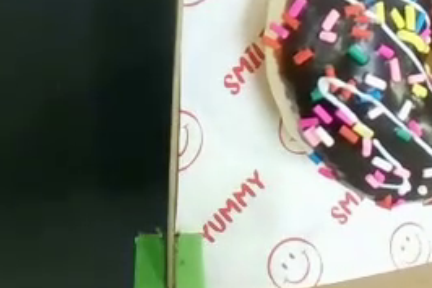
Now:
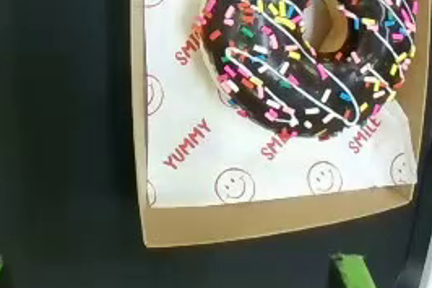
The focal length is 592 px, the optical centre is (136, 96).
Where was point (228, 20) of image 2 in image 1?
moved
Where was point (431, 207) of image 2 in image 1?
out of view
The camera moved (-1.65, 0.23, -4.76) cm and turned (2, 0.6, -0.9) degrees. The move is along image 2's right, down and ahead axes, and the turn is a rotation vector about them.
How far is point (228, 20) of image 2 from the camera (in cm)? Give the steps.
Same point in image 1: it moved, so can't triangulate
Depth ≈ 20.9 cm
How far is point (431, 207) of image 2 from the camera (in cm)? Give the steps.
Same point in image 1: out of view, so can't triangulate
Depth ≈ 25.9 cm
